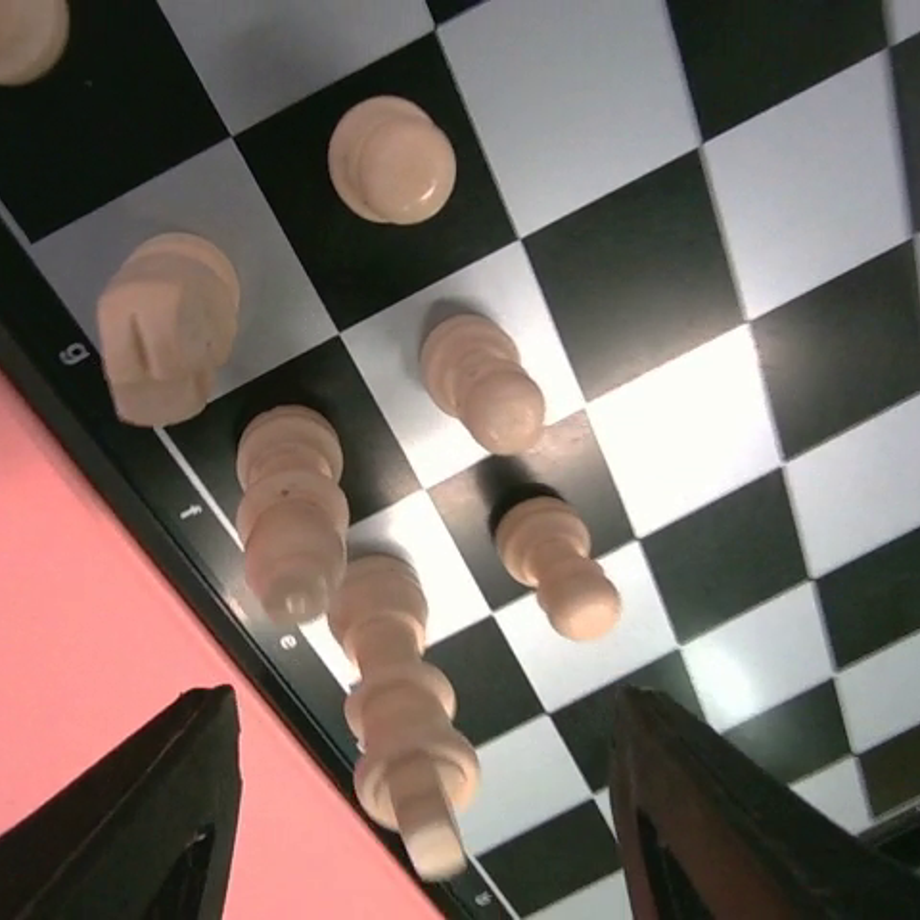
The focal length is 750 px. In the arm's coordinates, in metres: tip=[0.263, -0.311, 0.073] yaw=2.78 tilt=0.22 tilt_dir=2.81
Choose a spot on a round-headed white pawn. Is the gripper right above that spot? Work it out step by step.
Round-headed white pawn: pixel (474, 374)
Going straight down, the gripper lands at: (421, 713)
Offset right in the image ≈ 0.012 m
Offset up in the image ≈ 0.040 m
Image right, in the arm's axes = (cos(yaw), sin(yaw)) = (cos(2.78), sin(2.78)) = (-0.935, 0.354)
Image up, in the arm's axes = (-sin(yaw), cos(yaw)) = (-0.354, -0.935)
Move = offset right * image right + offset up * image up = 0.012 * (-0.935, 0.354) + 0.040 * (-0.354, -0.935) = (-0.025, -0.033) m
Goal = tip + move = (0.263, -0.311) + (-0.025, -0.033) = (0.238, -0.344) m
Length of the move = sqrt((-0.025)^2 + (-0.033)^2) = 0.041 m
Lined up (within 0.02 m)? 0.041 >= 0.02, so no
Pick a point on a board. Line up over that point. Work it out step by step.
Board: pixel (746, 229)
Going straight down, the gripper lands at: (421, 713)
Offset right in the image ≈ 0.063 m
Offset up in the image ≈ 0.055 m
Image right, in the arm's axes = (cos(yaw), sin(yaw)) = (cos(2.78), sin(2.78)) = (-0.935, 0.354)
Image up, in the arm's axes = (-sin(yaw), cos(yaw)) = (-0.354, -0.935)
Move = offset right * image right + offset up * image up = 0.063 * (-0.935, 0.354) + 0.055 * (-0.354, -0.935) = (-0.078, -0.029) m
Goal = tip + move = (0.263, -0.311) + (-0.078, -0.029) = (0.185, -0.340) m
Length of the move = sqrt((-0.078)^2 + (-0.029)^2) = 0.083 m
Already lined up (within 0.02 m)? 0.083 >= 0.02, so no
